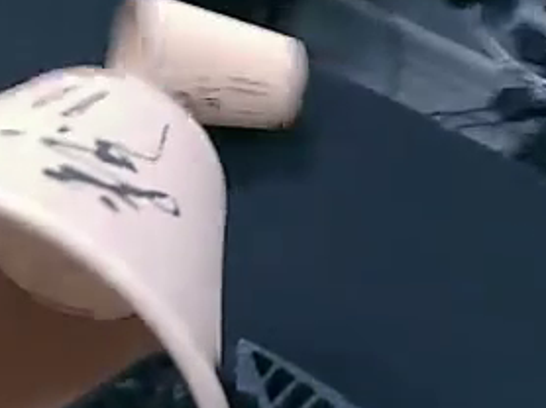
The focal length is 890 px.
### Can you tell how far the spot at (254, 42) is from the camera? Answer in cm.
About 49 centimeters.

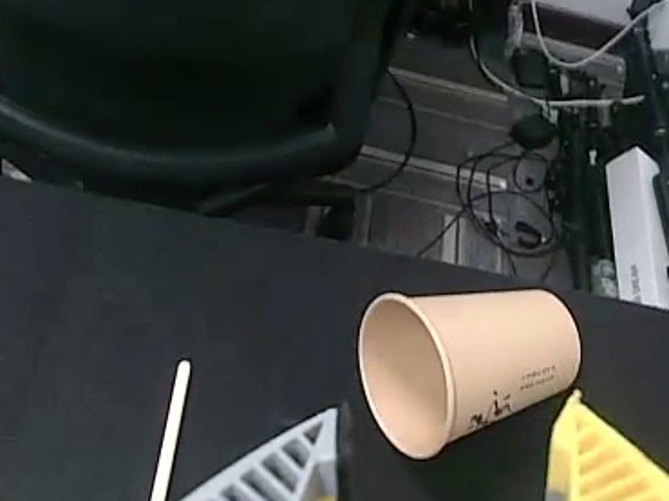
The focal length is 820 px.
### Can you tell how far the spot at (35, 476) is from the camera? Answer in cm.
About 35 centimeters.

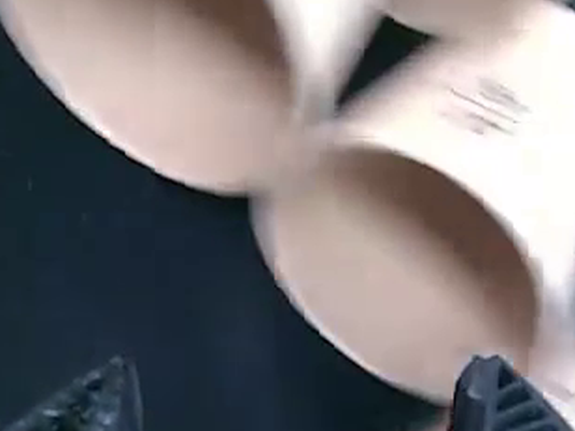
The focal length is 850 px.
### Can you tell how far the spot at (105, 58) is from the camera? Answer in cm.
About 20 centimeters.

